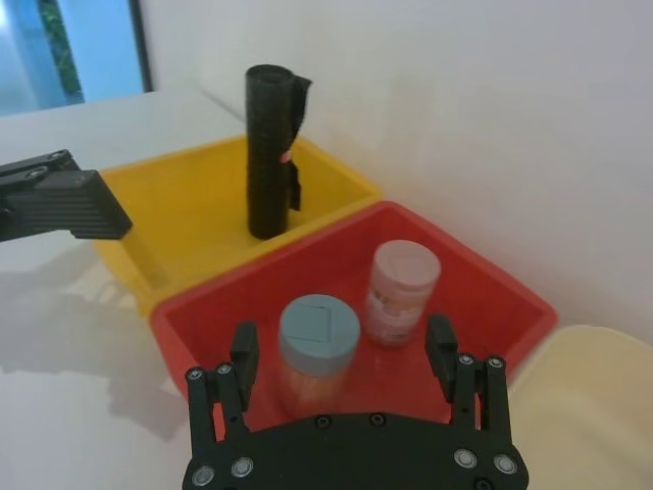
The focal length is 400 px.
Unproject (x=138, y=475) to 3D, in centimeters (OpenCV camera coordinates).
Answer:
(-11.8, 14.3, 24.7)

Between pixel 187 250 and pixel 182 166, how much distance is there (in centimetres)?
8.6

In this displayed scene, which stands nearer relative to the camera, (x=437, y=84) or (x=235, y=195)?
(x=437, y=84)

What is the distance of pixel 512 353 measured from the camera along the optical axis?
0.860 ft

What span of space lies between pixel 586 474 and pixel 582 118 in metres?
0.25

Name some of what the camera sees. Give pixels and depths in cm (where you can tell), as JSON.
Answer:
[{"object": "yellow bin", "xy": [205, 218], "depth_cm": 42.9}, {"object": "window", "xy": [83, 46]}]

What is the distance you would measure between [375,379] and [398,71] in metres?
0.28

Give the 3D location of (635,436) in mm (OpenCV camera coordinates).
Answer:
(223, 139, 289)

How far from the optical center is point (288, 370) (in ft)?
0.81

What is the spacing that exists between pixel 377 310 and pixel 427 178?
0.17 metres

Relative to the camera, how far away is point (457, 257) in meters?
0.33

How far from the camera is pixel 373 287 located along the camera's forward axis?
30.3 centimetres

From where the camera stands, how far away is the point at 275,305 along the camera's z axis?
0.33 m

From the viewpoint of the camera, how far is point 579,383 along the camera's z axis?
0.30 meters

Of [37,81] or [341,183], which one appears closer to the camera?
[341,183]

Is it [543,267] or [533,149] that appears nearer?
[533,149]

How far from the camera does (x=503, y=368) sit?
14.7 cm

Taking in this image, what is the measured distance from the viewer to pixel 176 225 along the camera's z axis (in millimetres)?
416
